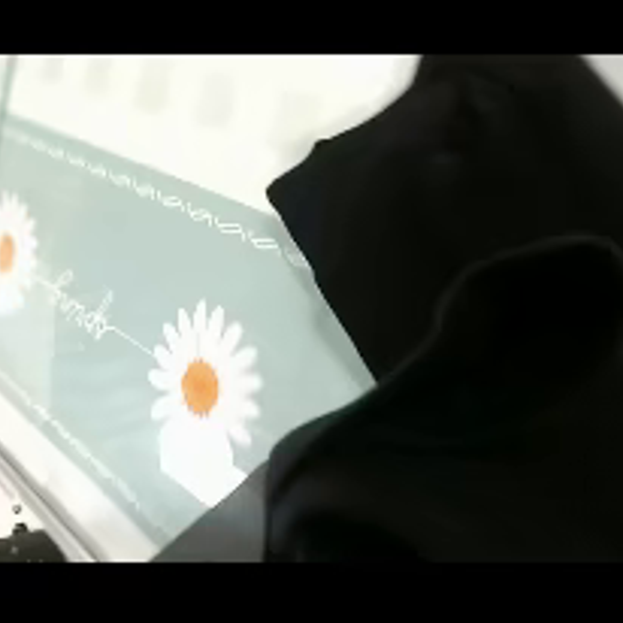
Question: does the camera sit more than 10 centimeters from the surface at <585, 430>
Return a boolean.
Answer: True

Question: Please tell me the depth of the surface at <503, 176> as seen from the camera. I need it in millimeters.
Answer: Estimated at 368 millimeters.

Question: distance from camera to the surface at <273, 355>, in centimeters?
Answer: 46.7 centimeters.

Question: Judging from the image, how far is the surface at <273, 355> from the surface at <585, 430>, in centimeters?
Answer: About 21.0 centimeters, straight-line.

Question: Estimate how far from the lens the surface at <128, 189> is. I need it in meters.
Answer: 0.585 meters from the camera.

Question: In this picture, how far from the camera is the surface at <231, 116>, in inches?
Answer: It's 19.9 inches away.

